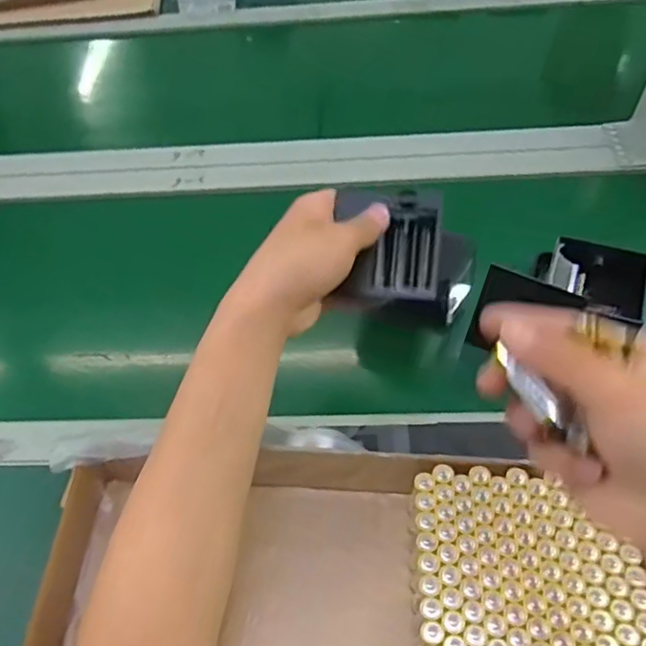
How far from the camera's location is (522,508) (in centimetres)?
40.0

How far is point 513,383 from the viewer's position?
30.7 centimetres

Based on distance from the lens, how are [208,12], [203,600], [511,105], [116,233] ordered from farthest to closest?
1. [116,233]
2. [511,105]
3. [208,12]
4. [203,600]

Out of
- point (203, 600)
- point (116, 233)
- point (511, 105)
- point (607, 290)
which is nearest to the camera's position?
point (203, 600)

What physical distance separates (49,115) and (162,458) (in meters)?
1.686

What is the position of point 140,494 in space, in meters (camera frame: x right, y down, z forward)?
(-0.111, 0.104, 0.352)

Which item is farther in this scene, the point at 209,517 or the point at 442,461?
the point at 442,461

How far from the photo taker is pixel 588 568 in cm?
37.4

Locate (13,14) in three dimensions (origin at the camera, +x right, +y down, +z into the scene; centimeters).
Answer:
(-48.1, -47.1, 98.6)

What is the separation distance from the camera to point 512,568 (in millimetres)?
374

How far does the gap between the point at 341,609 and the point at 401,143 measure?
57.3 centimetres

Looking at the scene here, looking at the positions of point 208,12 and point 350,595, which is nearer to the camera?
point 350,595

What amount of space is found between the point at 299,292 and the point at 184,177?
0.384 m

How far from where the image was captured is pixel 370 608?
0.406 metres

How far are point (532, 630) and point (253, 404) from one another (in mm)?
215

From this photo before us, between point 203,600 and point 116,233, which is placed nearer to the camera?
point 203,600

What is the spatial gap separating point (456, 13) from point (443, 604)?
37.16 inches

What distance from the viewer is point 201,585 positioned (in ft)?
1.106

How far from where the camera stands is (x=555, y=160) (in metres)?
0.764

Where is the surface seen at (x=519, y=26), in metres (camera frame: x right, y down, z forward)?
(0.299, -0.451, 1.059)

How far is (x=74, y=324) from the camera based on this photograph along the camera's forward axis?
1.592m

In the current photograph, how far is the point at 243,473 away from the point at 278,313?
0.345 feet

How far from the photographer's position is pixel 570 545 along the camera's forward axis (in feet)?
1.260
